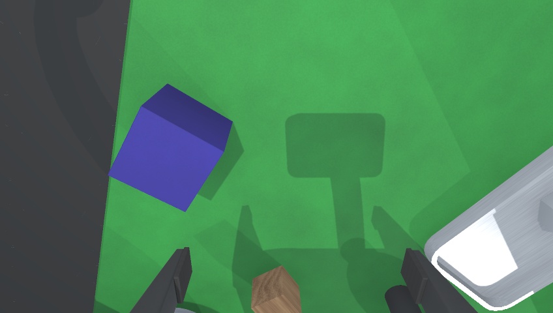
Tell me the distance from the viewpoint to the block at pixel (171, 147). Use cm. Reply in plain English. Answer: The depth of the block at pixel (171, 147) is 15.2 cm.
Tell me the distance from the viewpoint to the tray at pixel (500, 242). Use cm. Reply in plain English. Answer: The depth of the tray at pixel (500, 242) is 23.6 cm.
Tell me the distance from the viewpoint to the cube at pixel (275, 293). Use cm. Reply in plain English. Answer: The depth of the cube at pixel (275, 293) is 22.6 cm.
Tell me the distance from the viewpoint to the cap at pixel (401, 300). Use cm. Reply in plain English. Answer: The depth of the cap at pixel (401, 300) is 24.6 cm.
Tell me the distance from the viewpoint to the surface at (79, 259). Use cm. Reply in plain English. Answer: The depth of the surface at (79, 259) is 108.0 cm.
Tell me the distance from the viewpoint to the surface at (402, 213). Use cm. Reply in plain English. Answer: The depth of the surface at (402, 213) is 22.6 cm.
